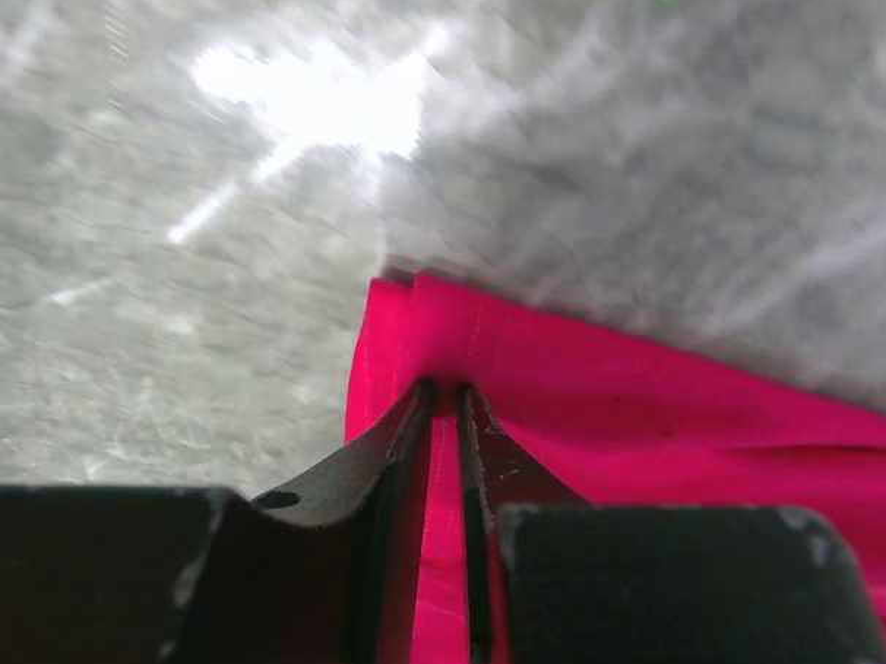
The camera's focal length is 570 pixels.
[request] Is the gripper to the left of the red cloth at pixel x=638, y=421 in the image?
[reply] yes
